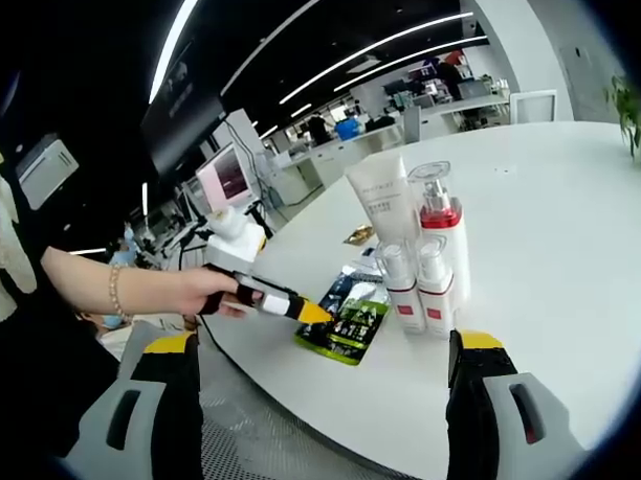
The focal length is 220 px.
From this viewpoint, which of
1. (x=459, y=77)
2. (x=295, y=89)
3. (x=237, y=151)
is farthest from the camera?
(x=295, y=89)

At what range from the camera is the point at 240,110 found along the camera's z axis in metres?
4.067

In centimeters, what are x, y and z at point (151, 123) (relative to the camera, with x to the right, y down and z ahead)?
(-78.6, -53.7, 69.6)

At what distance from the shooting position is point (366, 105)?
4651 millimetres

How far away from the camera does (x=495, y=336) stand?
16.1 centimetres

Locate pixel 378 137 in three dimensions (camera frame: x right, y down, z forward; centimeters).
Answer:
(77.4, -137.2, 267.0)

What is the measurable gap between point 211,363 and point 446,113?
105.57 inches

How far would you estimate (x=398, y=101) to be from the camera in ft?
14.165

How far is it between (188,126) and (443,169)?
2.699 feet

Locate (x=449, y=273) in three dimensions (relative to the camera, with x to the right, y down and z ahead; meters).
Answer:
(0.109, 0.028, 0.163)

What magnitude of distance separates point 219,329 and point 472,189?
64.4 centimetres

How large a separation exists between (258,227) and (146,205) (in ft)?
16.105

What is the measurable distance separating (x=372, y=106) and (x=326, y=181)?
302.7 centimetres

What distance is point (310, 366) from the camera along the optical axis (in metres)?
0.255

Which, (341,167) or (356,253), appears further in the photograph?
(341,167)

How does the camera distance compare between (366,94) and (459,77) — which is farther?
(366,94)

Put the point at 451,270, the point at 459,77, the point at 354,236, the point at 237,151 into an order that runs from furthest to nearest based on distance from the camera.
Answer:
the point at 459,77
the point at 237,151
the point at 354,236
the point at 451,270

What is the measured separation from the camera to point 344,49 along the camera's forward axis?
10.802 ft

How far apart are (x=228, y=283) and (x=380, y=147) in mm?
2947

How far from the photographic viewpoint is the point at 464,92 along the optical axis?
92.99 inches

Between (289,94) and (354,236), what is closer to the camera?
(354,236)

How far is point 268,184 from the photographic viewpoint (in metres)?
4.025

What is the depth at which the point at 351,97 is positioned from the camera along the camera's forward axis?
4.641 meters
